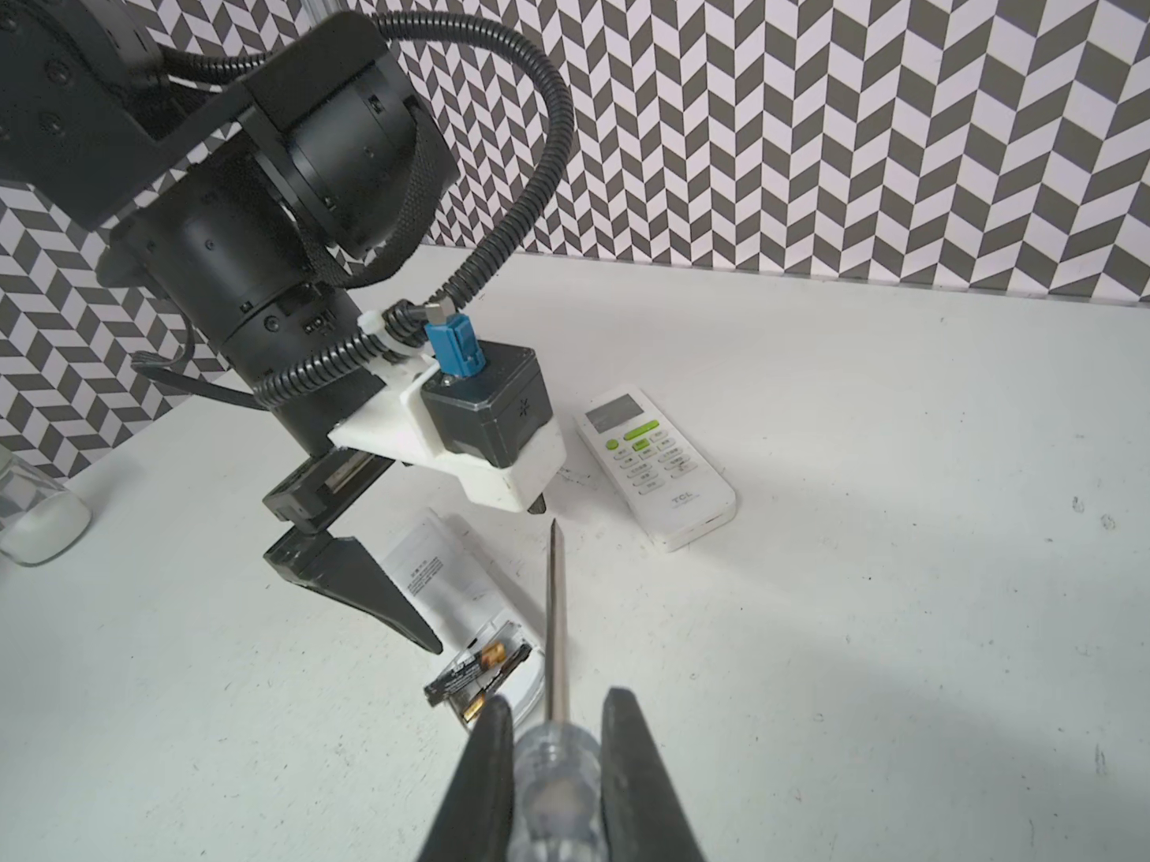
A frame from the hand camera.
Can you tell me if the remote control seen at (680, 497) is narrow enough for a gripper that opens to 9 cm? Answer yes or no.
Yes.
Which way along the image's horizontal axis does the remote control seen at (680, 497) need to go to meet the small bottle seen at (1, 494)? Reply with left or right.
Left.
